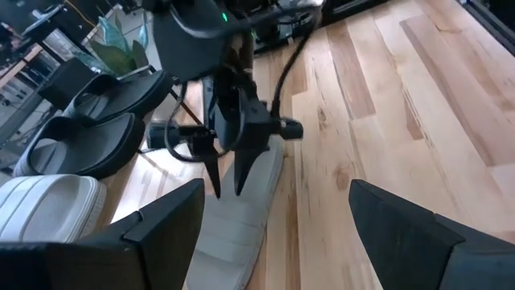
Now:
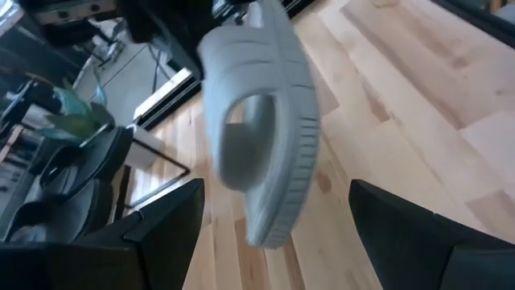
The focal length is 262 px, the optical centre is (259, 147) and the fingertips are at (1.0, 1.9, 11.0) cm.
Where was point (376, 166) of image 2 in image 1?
[399, 179]
